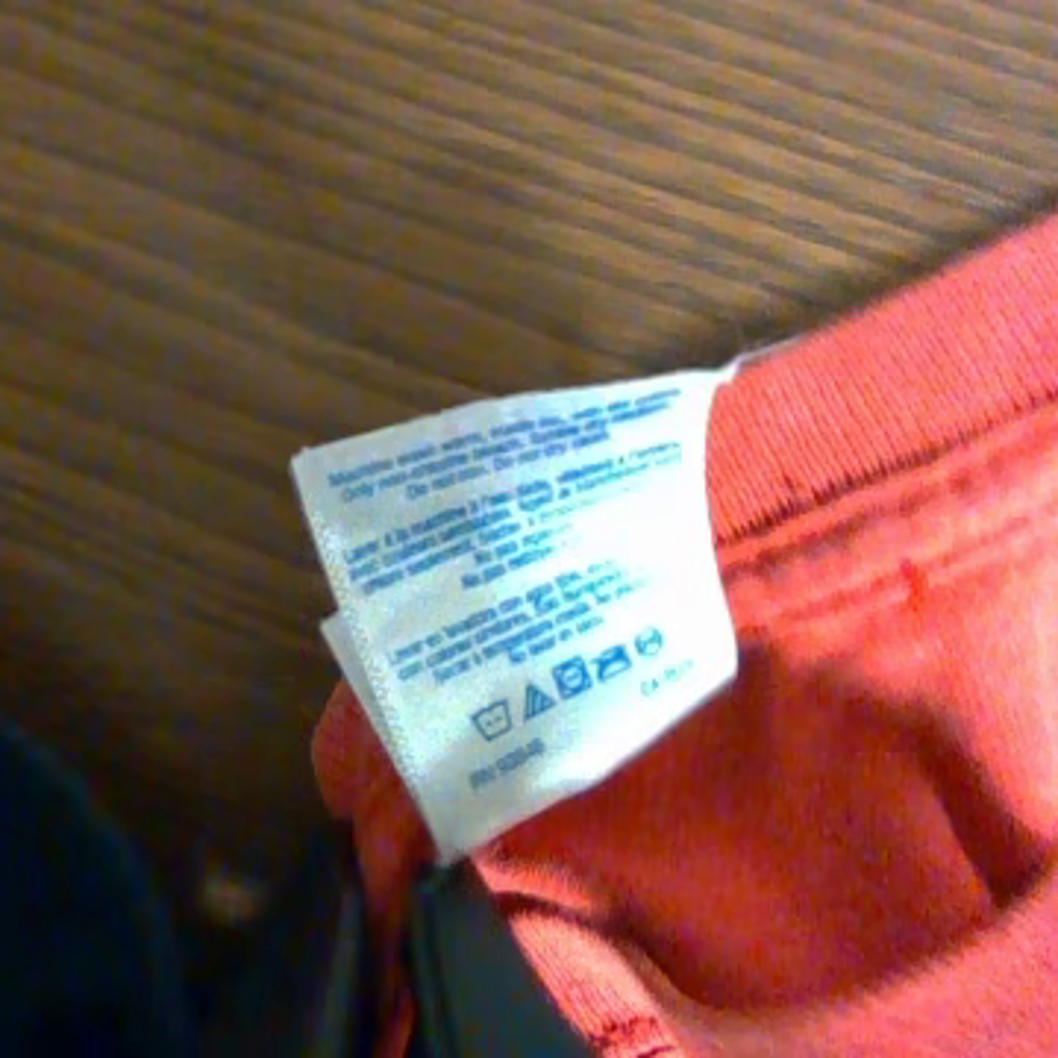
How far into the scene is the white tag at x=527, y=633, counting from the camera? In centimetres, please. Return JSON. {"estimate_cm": 9.1}
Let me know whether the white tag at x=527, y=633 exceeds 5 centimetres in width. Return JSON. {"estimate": false}
